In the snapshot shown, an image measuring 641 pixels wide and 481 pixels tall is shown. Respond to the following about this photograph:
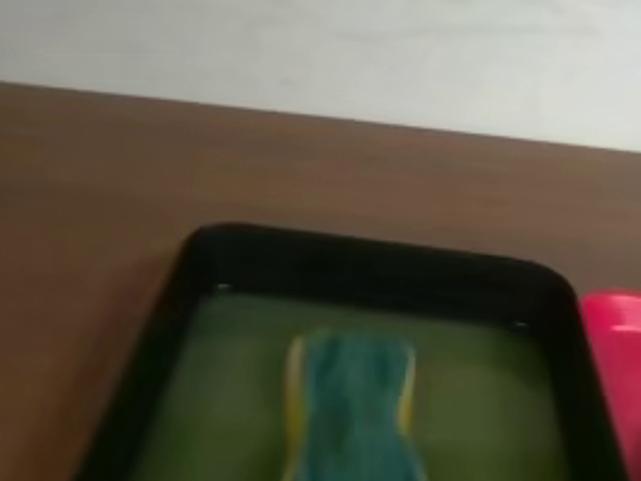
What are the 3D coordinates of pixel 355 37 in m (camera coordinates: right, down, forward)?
(0.027, -0.154, 0.593)

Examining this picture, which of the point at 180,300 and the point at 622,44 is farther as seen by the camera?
the point at 622,44

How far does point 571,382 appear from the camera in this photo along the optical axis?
34.6cm

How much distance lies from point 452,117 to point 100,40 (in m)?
0.28

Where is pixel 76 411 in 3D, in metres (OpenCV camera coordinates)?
(-0.102, 0.072, 0.338)

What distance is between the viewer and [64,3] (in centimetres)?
59.7

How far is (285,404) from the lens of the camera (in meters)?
0.34

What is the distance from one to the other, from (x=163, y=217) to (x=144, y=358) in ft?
0.56

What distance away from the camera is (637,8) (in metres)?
0.57

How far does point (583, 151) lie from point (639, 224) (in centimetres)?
10.9

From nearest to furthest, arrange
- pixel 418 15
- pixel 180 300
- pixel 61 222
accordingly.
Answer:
pixel 180 300, pixel 61 222, pixel 418 15

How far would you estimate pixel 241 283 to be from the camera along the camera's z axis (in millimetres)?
405

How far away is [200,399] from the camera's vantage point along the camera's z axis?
34.1 centimetres

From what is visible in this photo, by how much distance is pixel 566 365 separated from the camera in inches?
14.04

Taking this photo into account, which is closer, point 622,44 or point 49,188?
point 49,188

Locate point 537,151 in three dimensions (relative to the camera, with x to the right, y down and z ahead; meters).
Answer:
(0.170, -0.069, 0.606)

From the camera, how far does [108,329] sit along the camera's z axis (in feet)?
1.26

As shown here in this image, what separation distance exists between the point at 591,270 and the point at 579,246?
0.092ft

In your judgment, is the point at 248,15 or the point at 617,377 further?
the point at 248,15

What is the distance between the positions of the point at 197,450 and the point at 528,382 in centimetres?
15.4

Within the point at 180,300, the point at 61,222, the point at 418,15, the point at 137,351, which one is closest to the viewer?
the point at 137,351

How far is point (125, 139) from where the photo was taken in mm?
562

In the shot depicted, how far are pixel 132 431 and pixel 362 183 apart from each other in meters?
0.28
